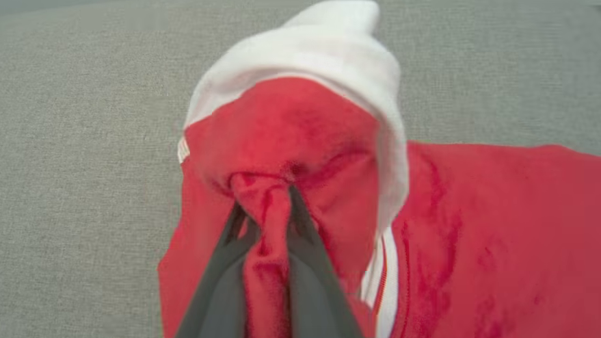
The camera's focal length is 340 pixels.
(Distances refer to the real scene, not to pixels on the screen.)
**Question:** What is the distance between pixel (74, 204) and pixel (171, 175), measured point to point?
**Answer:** ~7.8 centimeters.

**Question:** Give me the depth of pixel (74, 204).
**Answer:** ~23.4 centimeters.

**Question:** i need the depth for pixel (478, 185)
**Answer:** ~22.1 centimeters.

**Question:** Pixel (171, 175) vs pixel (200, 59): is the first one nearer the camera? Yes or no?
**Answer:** Yes.

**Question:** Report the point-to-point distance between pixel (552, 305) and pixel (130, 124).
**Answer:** ~30.2 centimeters.

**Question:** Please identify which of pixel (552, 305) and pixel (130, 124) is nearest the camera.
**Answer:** Pixel (552, 305).

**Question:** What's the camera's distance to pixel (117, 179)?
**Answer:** ~24.0 centimeters.

